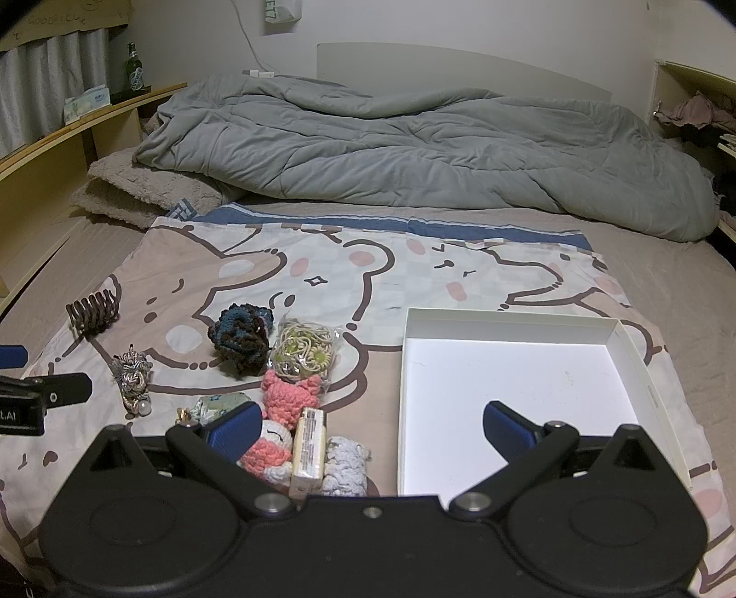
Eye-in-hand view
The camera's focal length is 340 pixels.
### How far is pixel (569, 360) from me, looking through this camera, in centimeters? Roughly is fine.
41 centimeters.

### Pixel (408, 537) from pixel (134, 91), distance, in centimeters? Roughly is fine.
They're about 150 centimeters apart.

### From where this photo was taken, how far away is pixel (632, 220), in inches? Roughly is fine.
Pixel (632, 220) sits about 29 inches away.

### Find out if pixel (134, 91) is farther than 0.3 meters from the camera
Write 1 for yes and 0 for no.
1

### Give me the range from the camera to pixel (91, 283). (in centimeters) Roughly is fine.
Depth: 54 centimeters.

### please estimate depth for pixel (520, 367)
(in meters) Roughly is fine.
The camera is 0.41 meters from pixel (520, 367).

